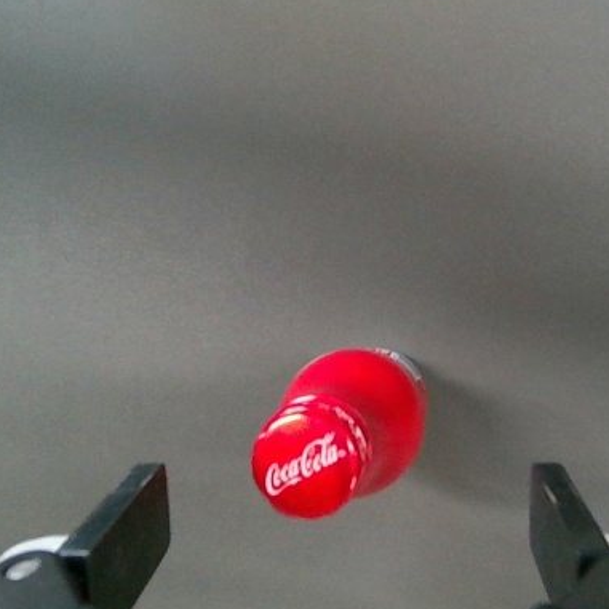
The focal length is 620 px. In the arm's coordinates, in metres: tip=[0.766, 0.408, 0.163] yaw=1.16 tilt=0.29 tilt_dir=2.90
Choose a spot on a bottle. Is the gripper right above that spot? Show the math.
Bottle: pixel (338, 435)
Going straight down, the gripper lands at: (342, 474)
Error right in the picture ≈ 0.001 m
Error up in the picture ≈ 0.010 m
Picture right, in the arm's axes = (cos(yaw), sin(yaw)) = (cos(1.16), sin(1.16)) = (0.399, 0.917)
Picture up, in the arm's axes = (-sin(yaw), cos(yaw)) = (-0.917, 0.399)
Move = error right × picture right + error up × picture up = 0.001 × (0.399, 0.917) + 0.010 × (-0.917, 0.399) = (-0.009, 0.005) m
Target = tip + move = (0.766, 0.408) + (-0.009, 0.005) = (0.757, 0.413) m
Distance to move = √((-0.009)² + 0.005²) = 0.010 m
Lined up (within 0.02 m)? 0.010 < 0.02, so yes
